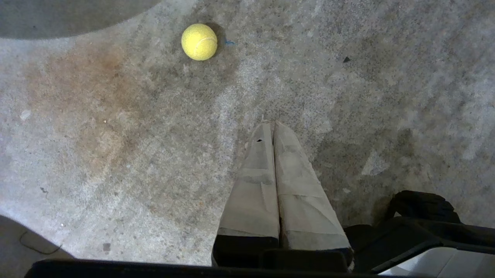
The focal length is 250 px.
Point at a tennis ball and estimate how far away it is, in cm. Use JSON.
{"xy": [198, 41], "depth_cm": 45.0}
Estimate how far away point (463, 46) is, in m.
0.497
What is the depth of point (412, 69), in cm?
50.7
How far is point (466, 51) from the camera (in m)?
0.499
